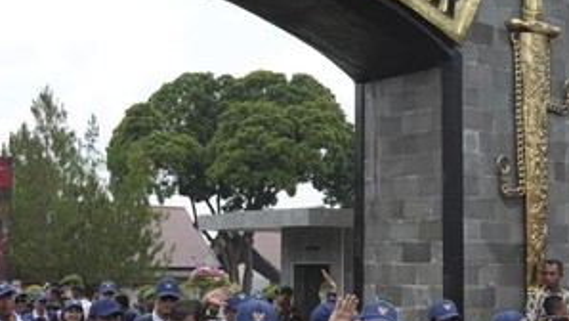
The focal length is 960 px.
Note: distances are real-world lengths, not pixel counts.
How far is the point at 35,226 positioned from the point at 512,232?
2505 centimetres

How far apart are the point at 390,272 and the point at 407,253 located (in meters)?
0.40

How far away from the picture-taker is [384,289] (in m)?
13.1

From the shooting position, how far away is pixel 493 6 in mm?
12872

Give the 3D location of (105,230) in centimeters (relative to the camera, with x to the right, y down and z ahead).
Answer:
(-648, 252, 3477)

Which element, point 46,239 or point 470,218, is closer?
point 470,218

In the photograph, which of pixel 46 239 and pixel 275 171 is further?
pixel 275 171

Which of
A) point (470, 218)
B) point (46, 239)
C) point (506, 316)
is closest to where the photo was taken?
point (506, 316)

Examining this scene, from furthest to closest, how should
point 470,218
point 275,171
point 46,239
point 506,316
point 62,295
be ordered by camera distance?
point 275,171, point 46,239, point 62,295, point 470,218, point 506,316

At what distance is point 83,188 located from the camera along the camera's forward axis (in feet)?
116

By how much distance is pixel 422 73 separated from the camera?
1286cm

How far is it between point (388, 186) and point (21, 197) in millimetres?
24328

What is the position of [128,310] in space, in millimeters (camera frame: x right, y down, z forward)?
(-2187, 2099, 13509)

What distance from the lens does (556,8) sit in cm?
1351

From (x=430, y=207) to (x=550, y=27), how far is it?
3045 millimetres

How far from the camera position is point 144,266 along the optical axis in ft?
117

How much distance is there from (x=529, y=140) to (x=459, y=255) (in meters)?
1.91

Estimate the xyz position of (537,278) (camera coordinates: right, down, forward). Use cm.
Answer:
(328, 152, 1253)

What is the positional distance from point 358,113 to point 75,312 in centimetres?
536

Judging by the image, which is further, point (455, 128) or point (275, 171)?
point (275, 171)

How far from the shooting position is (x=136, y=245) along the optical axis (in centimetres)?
3534

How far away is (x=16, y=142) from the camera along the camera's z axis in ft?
119

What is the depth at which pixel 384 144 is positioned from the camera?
13.3m
